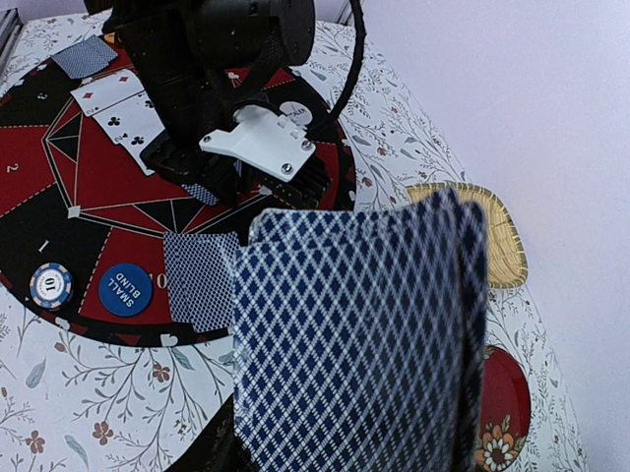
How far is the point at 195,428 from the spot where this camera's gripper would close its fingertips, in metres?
0.20

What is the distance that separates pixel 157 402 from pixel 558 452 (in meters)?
0.54

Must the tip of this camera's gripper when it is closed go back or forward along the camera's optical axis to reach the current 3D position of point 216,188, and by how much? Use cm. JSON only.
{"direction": "forward", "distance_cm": 15.6}

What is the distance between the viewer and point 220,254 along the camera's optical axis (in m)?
0.30

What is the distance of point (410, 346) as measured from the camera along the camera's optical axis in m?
0.06

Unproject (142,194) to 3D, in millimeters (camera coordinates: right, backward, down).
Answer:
(-173, -300, -39)

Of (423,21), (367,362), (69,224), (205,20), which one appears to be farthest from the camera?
(423,21)

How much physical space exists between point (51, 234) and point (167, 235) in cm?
11.8

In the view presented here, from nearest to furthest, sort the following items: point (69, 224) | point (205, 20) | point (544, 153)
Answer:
point (205, 20) → point (69, 224) → point (544, 153)

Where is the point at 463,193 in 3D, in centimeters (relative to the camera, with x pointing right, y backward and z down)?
(21.6, -46.0, -6.0)

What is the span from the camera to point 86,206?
27.0cm

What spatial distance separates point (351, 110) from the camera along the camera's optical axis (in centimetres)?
49.6

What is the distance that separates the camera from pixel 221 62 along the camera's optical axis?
0.17 metres

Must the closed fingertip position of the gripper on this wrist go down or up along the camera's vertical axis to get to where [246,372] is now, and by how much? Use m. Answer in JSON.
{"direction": "up", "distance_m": 0.024}

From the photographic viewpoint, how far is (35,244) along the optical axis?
0.765 ft

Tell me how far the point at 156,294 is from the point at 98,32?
442 mm

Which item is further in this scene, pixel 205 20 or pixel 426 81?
pixel 426 81

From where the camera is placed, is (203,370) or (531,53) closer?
(203,370)

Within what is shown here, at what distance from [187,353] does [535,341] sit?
0.48 meters

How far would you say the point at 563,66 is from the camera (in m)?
0.35

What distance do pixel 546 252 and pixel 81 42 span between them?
2.539ft

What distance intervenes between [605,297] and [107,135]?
67.8 centimetres

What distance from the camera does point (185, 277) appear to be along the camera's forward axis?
278mm

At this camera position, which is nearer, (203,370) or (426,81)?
(203,370)

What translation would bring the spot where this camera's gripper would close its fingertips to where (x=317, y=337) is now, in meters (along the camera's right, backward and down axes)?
(-0.001, 0.032, -0.033)

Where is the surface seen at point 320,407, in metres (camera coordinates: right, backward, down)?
(0.001, -0.060, 0.034)

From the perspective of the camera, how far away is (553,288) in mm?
425
